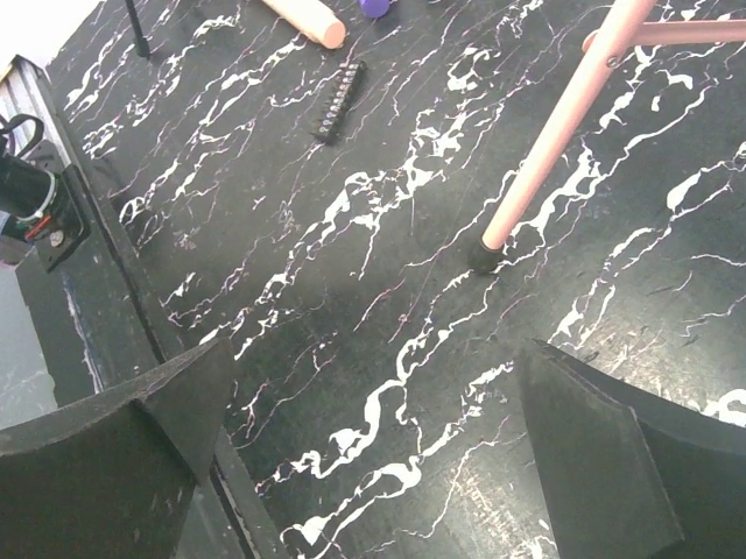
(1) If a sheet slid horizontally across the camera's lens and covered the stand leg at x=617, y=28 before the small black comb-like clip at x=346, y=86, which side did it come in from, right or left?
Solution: right
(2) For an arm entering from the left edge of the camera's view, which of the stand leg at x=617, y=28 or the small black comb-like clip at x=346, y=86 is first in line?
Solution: the small black comb-like clip
